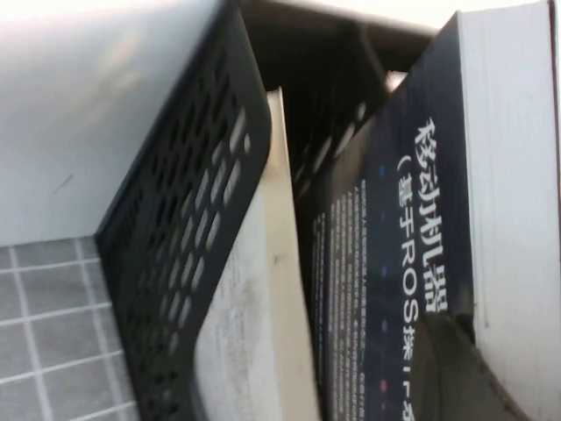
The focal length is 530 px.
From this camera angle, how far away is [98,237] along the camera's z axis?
1.555 feet

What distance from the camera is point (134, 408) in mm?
420

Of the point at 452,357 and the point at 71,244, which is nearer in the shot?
the point at 452,357

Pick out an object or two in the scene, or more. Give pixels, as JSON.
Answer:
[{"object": "dark cover", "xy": [394, 220]}]

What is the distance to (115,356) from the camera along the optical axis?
0.438 m

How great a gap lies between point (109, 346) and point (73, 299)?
0.167ft

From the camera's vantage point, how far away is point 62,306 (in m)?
0.441

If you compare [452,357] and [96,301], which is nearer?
[452,357]

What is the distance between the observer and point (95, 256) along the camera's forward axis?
47.8 cm

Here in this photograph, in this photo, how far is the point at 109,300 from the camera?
0.462 metres

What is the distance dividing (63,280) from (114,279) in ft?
0.152

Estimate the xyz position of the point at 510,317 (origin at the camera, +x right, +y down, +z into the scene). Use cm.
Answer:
(4.4, 1.9, 10.0)

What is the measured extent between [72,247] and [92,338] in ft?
0.276

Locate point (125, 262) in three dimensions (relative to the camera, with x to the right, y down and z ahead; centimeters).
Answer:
(-12.0, 3.6, 42.0)

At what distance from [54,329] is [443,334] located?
1.305 feet

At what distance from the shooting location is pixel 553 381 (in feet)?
0.314

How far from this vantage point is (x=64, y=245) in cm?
46.4
